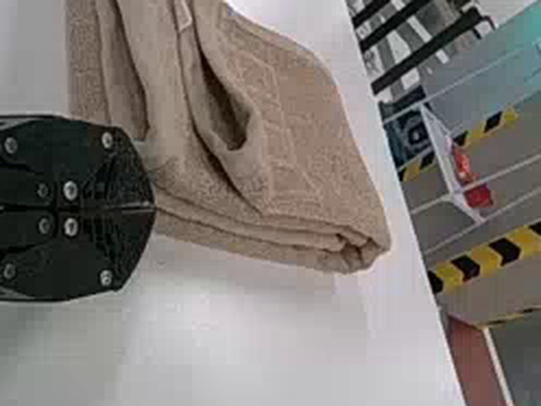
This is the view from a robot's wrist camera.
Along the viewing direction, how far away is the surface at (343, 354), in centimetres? 30.3 cm.
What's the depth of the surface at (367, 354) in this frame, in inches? It's roughly 12.6 in from the lens.
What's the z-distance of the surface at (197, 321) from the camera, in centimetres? About 23.5 cm.
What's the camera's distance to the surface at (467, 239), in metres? I'd estimate 2.096 m.
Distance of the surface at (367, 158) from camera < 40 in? Yes
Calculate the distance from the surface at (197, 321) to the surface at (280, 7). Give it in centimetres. ~39.1 cm
